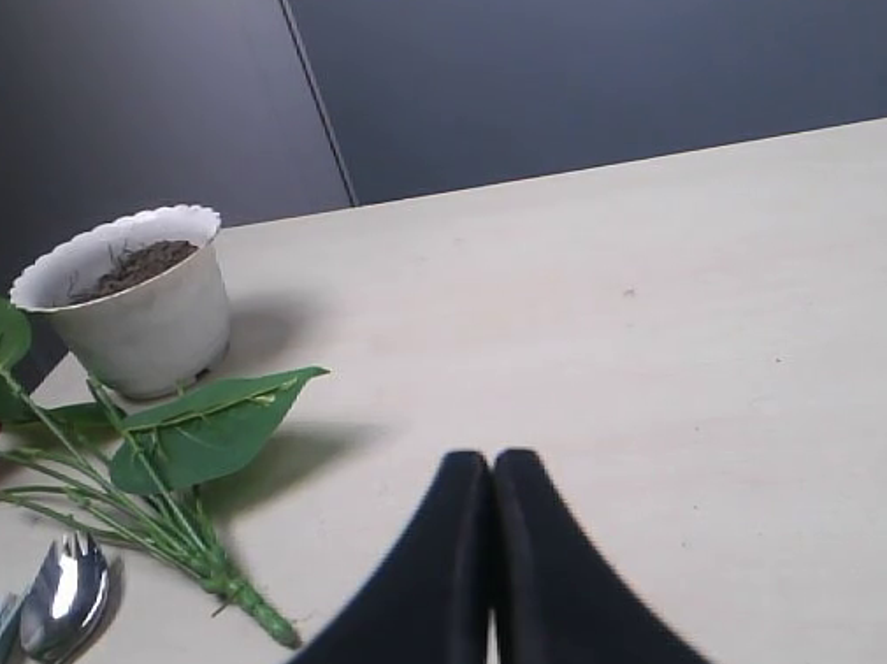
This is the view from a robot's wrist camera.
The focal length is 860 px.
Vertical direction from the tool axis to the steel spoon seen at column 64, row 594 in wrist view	down
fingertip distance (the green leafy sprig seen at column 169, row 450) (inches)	14.6
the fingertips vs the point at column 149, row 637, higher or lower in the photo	higher
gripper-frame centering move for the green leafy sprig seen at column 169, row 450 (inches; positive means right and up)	(-6.4, -6.5)
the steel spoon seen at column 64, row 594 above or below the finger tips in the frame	below
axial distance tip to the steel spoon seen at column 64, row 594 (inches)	9.0
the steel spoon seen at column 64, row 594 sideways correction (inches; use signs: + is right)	-7.6
